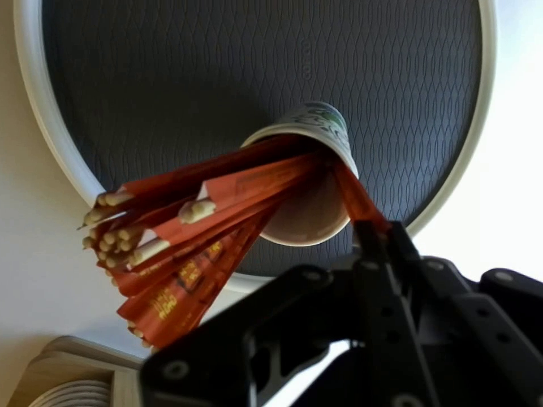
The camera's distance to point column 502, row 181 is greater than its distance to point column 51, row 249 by 14.5 centimeters.
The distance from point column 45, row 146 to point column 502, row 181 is 50.4 centimeters.
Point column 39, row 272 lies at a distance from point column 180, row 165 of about 14.8 centimeters.
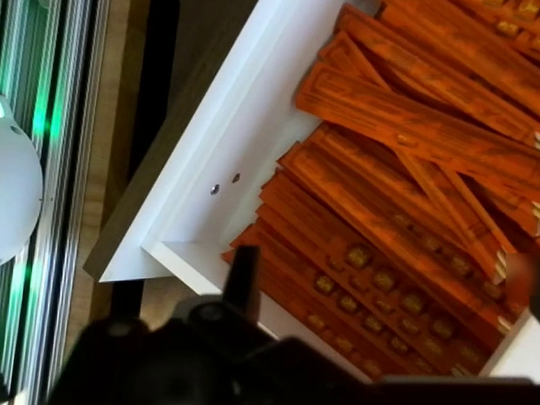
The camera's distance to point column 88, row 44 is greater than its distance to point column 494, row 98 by 14.8 centimeters.
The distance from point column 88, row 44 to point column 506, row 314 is 43.1 centimeters.
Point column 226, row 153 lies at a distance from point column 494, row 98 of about 19.7 centimeters.
